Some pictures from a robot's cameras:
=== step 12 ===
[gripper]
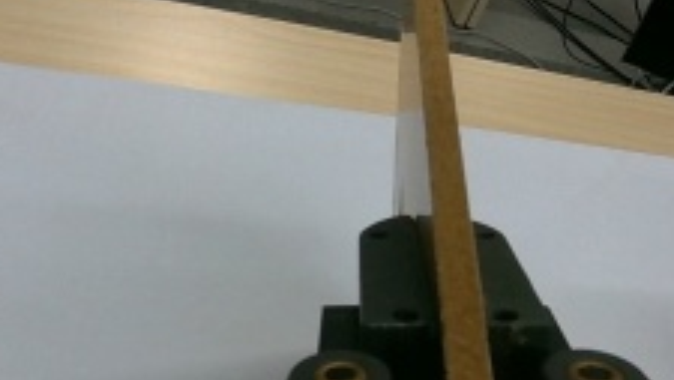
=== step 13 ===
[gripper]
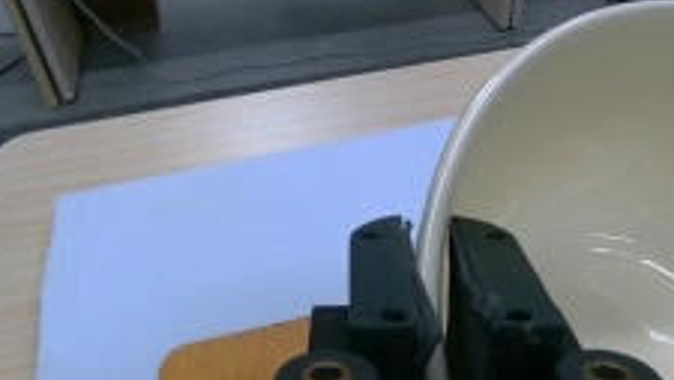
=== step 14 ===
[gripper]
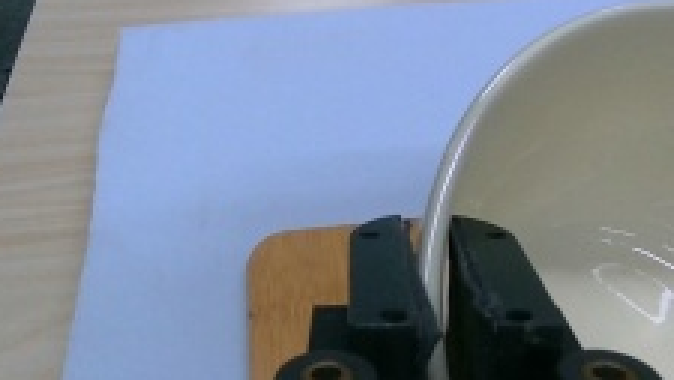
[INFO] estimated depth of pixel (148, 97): 259 mm
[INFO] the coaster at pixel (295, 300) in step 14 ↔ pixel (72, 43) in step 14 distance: 195 mm
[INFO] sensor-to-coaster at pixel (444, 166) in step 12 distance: 85 mm
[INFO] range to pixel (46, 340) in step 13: 288 mm
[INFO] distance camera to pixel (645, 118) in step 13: 122 mm
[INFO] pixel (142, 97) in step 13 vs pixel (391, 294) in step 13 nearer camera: pixel (391, 294) in step 13
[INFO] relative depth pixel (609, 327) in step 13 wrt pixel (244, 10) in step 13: -1883 mm
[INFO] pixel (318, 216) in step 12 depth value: 265 mm
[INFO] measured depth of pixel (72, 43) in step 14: 315 mm
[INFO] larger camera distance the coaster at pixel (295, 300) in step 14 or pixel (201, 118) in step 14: pixel (201, 118) in step 14
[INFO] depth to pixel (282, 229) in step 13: 328 mm
